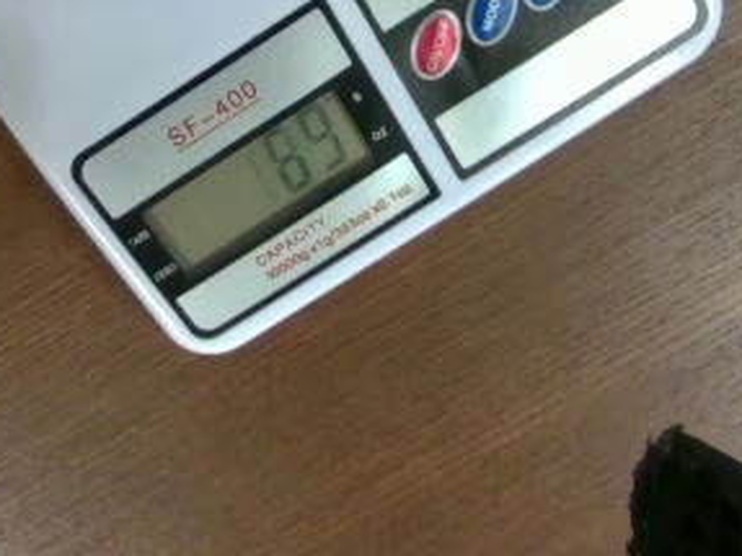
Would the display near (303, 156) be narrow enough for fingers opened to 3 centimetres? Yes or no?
Yes.
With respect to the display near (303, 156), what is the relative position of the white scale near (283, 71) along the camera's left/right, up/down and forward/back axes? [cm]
left by 0.5, up by 1.9, back by 0.6
